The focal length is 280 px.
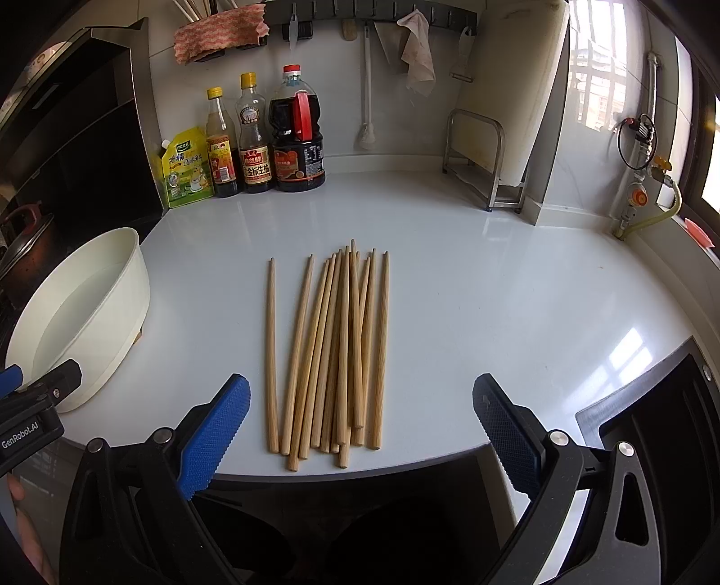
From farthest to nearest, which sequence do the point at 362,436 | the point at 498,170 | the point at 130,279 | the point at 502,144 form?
the point at 498,170 > the point at 502,144 > the point at 130,279 > the point at 362,436

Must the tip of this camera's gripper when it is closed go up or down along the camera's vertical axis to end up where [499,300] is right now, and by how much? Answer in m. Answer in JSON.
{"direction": "up", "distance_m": 0.045}

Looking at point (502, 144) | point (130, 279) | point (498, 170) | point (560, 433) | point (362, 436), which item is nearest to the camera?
point (560, 433)

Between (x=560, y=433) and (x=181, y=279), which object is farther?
(x=181, y=279)

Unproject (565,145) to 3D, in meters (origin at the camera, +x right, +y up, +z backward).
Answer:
(0.352, 0.279, -0.318)

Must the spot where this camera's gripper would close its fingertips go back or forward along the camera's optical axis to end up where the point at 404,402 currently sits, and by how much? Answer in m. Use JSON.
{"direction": "forward", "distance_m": 0.079}

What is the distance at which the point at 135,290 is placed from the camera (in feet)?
0.757

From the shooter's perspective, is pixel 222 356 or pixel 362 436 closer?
pixel 362 436

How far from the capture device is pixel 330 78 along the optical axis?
1.390ft

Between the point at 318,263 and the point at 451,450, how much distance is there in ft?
0.827

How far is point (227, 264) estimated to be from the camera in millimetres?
338

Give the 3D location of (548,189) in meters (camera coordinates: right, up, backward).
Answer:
(0.336, 0.212, -0.381)

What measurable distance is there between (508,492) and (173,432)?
0.208 m

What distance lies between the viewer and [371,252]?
0.349m

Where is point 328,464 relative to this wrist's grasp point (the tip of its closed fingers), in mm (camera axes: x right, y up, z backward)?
(-24, -75, -44)

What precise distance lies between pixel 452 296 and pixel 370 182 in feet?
1.151

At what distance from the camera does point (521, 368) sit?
225 mm

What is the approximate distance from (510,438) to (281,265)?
31.4 centimetres

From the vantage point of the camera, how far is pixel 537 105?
0.872 feet

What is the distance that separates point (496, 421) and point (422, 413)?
12.2cm

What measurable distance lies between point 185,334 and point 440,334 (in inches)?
10.46

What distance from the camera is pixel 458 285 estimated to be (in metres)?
0.305

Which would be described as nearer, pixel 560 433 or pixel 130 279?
pixel 560 433

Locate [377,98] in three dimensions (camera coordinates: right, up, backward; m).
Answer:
(0.034, 0.444, -0.465)

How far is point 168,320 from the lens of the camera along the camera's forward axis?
0.880ft

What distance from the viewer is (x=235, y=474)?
6.40 inches

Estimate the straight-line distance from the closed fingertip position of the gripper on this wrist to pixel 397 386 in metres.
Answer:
0.098
